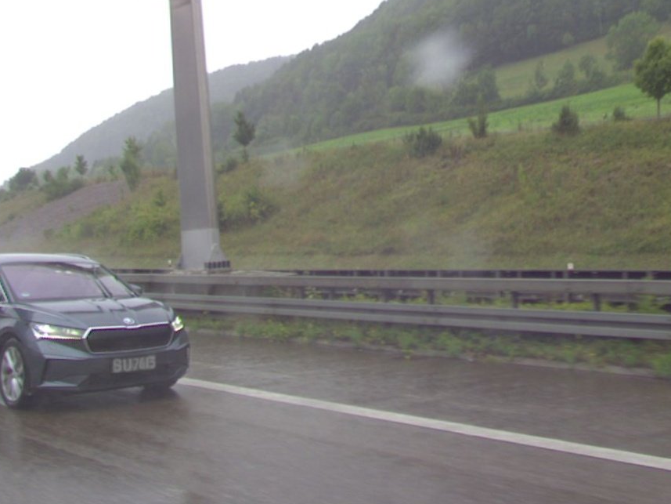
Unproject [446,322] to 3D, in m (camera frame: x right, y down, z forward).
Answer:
(1.72, 1.06, 11.92)

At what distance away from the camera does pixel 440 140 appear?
59052 millimetres

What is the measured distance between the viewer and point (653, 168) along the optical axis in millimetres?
40292

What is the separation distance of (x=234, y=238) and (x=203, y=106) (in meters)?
42.6

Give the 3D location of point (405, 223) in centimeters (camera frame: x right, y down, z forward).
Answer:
(443, -171, 4881)

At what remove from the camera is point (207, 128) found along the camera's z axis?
1829 cm

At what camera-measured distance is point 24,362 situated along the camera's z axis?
1022 centimetres

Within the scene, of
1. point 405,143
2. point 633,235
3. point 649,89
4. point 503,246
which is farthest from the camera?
point 405,143

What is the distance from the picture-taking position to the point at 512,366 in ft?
36.1

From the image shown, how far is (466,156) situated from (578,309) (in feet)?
149

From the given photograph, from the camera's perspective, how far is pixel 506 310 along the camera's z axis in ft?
39.6

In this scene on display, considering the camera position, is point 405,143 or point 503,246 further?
point 405,143

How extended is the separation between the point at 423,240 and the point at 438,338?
3192cm

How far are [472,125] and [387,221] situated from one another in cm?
1340

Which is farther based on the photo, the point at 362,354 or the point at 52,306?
the point at 362,354

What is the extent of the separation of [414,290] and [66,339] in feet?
17.5

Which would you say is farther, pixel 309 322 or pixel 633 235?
pixel 633 235

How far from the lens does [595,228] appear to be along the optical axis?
3692 cm

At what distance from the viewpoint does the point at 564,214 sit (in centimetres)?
3985

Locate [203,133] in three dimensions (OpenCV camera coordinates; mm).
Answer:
(-3016, -2647, 18232)

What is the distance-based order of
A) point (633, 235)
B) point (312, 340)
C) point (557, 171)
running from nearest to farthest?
point (312, 340)
point (633, 235)
point (557, 171)

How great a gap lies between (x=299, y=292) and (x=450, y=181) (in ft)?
126

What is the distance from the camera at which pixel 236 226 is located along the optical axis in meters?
63.8
